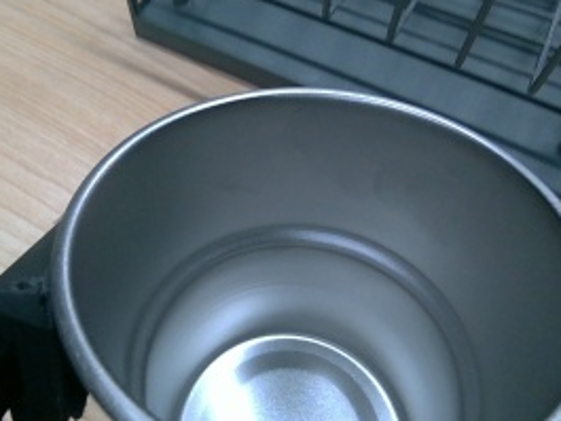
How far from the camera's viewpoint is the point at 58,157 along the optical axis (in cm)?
19.6

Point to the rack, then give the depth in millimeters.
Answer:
(413, 58), 202 millimeters

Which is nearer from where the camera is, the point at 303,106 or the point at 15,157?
the point at 303,106

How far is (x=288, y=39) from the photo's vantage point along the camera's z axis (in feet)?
0.693

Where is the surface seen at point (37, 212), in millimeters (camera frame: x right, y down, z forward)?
(-98, 1, 182)

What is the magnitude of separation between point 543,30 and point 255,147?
183 mm

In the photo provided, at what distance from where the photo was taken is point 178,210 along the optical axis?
3.42 inches

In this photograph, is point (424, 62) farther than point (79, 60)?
No

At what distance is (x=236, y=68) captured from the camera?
0.216m

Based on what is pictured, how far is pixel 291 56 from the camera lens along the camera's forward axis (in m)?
0.208

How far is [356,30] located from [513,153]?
0.086 m

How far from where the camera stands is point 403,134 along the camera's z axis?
83mm

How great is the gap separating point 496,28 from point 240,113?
0.165 metres

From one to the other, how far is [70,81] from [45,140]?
0.037 m

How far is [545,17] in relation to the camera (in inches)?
8.18

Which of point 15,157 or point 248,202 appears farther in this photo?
point 15,157

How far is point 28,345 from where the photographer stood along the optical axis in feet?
0.212

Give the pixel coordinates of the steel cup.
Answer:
[329,290]

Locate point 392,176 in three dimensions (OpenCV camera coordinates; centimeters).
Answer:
(2.1, -0.7, 8.8)
